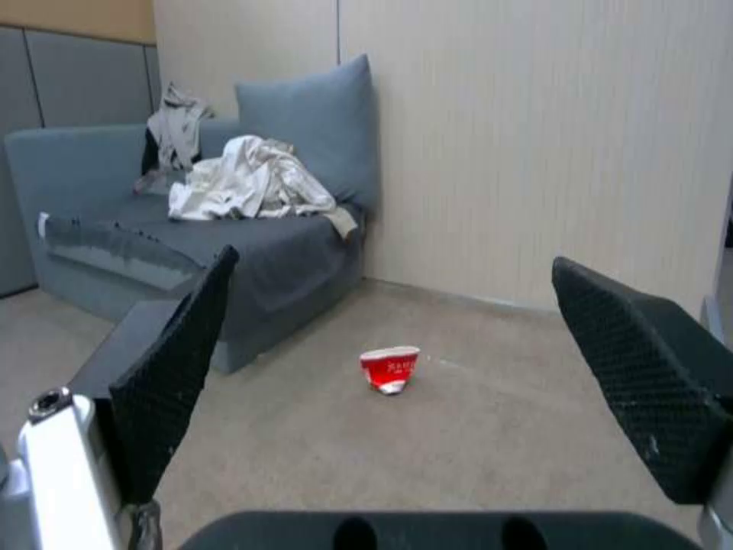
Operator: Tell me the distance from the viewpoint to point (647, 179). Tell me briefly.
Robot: Seen from the camera, point (647, 179) lies at a depth of 108.6 cm.
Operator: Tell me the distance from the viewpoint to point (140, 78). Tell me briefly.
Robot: Seen from the camera, point (140, 78) lies at a depth of 199.1 cm.
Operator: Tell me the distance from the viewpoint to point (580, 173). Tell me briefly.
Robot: Seen from the camera, point (580, 173) lies at a depth of 116.7 cm.
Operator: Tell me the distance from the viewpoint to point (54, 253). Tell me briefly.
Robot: Seen from the camera, point (54, 253) lies at a depth of 153.3 cm.
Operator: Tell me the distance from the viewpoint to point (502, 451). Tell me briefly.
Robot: Seen from the camera, point (502, 451) lies at a depth of 78.3 cm.
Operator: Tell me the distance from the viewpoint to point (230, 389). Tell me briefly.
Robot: Seen from the camera, point (230, 389) lies at a depth of 102.4 cm.
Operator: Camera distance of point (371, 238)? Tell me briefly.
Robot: The z-distance from the camera to point (371, 238) is 159.8 cm.
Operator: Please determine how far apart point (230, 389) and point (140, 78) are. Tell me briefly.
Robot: Between point (230, 389) and point (140, 78), the distance is 165.5 cm.
